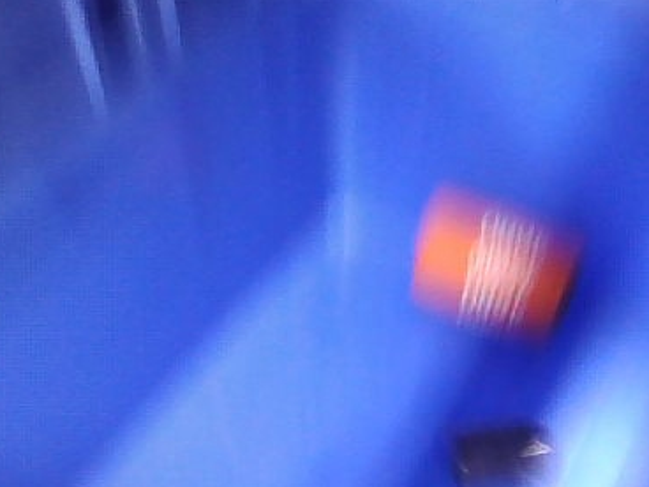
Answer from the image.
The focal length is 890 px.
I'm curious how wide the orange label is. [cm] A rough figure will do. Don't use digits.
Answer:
Eight centimetres.
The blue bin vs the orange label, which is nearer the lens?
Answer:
The blue bin.
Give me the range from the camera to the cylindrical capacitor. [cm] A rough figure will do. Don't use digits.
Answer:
Thirty-eight centimetres.
